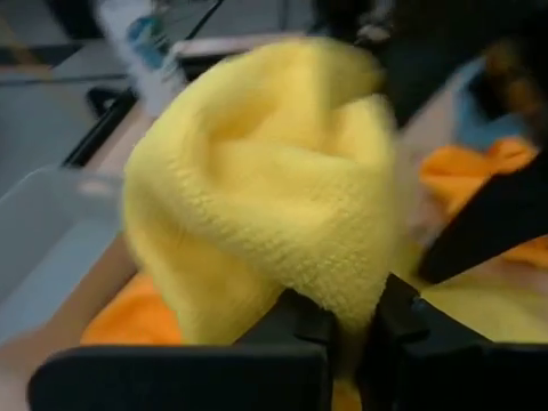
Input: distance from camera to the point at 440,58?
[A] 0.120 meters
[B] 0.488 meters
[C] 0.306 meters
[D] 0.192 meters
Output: [A] 0.120 meters
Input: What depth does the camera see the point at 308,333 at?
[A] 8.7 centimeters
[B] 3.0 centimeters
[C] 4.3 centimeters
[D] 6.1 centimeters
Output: [D] 6.1 centimeters
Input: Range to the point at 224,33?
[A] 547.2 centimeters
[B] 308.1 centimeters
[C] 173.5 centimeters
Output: [B] 308.1 centimeters
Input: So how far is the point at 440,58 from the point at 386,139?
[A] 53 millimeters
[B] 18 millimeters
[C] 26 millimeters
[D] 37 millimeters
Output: [A] 53 millimeters
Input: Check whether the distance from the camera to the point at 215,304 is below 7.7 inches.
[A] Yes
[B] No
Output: [A] Yes
